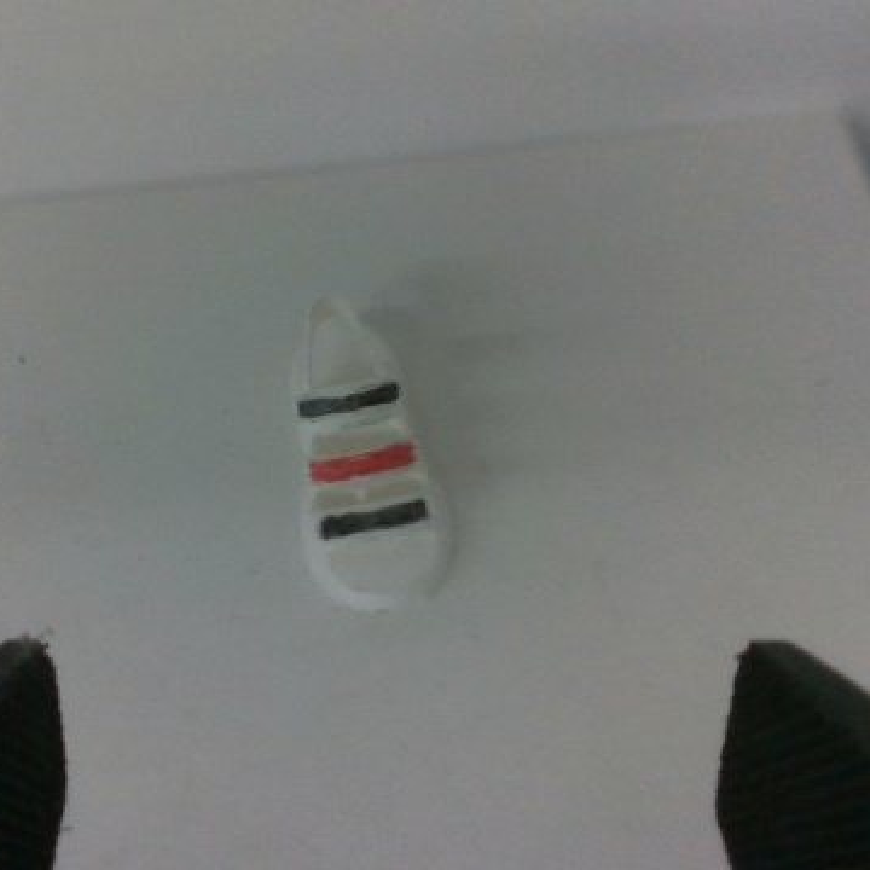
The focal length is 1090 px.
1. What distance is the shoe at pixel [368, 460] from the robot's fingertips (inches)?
12.3 inches
